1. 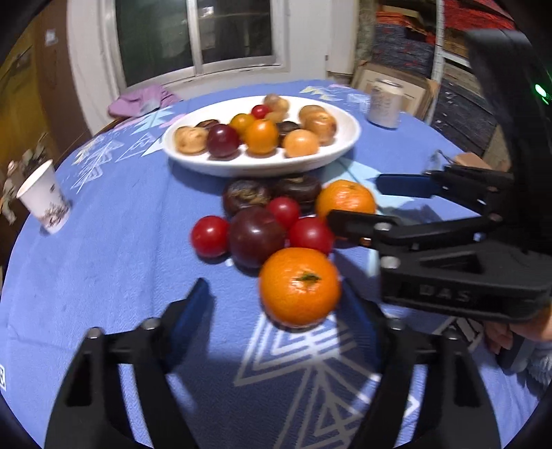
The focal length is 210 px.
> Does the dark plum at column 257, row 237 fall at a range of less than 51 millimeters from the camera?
No.
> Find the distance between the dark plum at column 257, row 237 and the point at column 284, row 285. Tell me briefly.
roughly 37 millimeters
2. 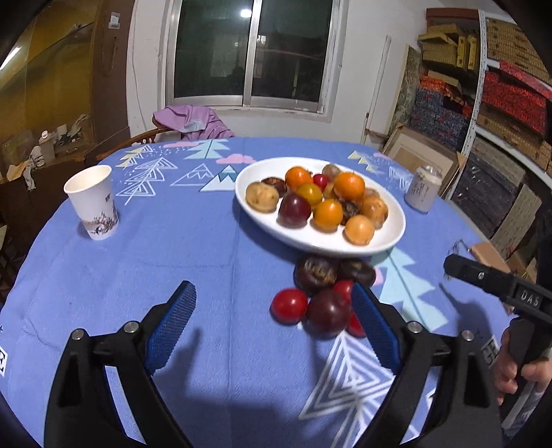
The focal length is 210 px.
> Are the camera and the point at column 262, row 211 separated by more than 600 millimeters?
No.
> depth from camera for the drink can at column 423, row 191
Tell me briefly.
Approximately 342 millimeters.
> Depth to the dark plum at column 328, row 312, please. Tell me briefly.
About 153 millimeters.
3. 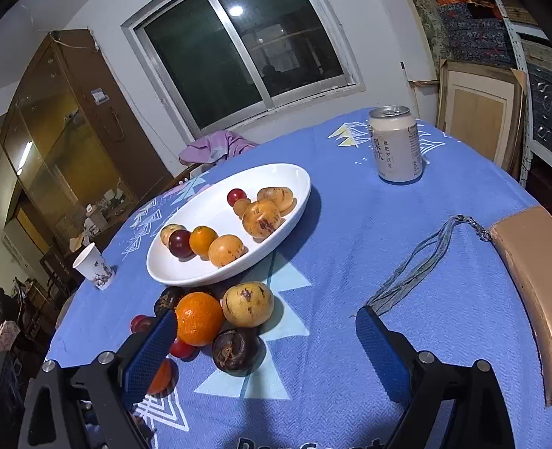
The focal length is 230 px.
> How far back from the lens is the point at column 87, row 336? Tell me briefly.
269 millimeters.
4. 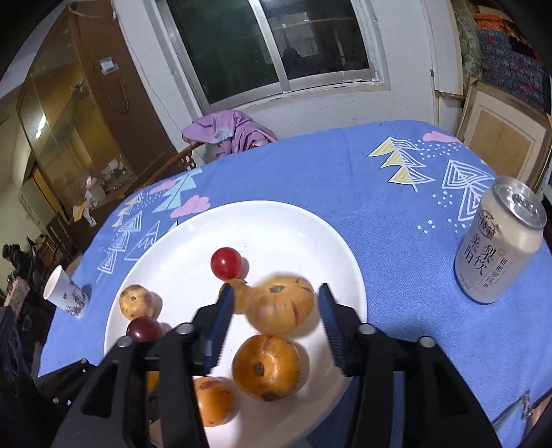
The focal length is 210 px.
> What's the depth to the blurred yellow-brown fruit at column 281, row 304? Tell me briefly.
The depth is 128 millimeters.
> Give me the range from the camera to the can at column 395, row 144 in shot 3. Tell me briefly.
Estimated at 234 millimeters.
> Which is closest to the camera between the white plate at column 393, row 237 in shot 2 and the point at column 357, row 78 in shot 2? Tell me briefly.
It's the white plate at column 393, row 237 in shot 2.
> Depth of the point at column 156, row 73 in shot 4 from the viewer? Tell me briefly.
847 millimeters from the camera.
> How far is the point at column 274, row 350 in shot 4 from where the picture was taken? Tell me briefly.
Its depth is about 109 millimeters.
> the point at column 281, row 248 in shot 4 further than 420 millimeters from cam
No.
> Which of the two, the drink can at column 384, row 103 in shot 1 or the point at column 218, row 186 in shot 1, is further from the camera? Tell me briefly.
the drink can at column 384, row 103 in shot 1
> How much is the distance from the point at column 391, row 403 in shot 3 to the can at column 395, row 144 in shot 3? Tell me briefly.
Just about 253 millimeters.
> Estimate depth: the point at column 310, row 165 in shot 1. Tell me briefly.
The point at column 310, row 165 in shot 1 sits about 182 millimeters away.
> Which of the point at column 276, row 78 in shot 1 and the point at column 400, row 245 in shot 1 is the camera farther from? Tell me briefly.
The point at column 276, row 78 in shot 1 is farther.
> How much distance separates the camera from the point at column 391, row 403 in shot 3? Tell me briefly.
I'd say 97 millimeters.
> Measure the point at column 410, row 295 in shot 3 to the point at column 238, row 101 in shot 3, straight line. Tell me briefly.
1526 millimeters or so.
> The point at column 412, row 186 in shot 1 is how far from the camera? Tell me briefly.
Maybe 140 millimeters.
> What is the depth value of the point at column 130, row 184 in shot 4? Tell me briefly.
About 904 millimeters from the camera.
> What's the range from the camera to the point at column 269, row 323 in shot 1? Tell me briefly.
The camera is 120 millimeters from the point at column 269, row 323 in shot 1.
